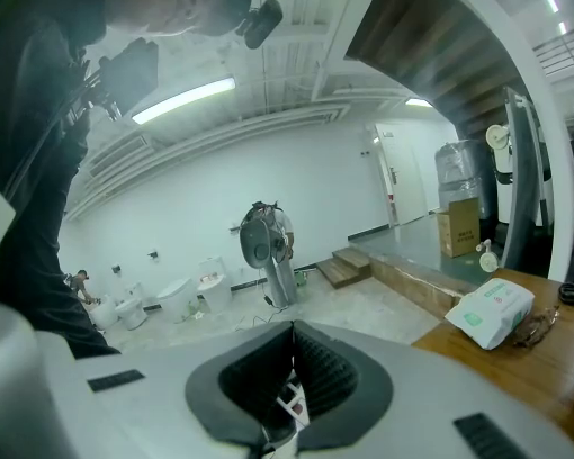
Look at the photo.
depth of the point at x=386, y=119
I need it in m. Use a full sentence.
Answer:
The camera is separated from the point at x=386, y=119 by 2.937 m.
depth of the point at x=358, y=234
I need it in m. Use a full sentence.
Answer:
The camera is separated from the point at x=358, y=234 by 3.018 m.
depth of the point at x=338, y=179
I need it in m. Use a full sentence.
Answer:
The camera is separated from the point at x=338, y=179 by 2.947 m.
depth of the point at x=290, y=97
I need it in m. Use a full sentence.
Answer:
The camera is separated from the point at x=290, y=97 by 2.446 m.
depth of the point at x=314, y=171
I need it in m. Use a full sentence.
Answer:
The camera is separated from the point at x=314, y=171 by 2.913 m.
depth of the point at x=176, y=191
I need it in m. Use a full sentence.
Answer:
The camera is separated from the point at x=176, y=191 by 2.786 m.
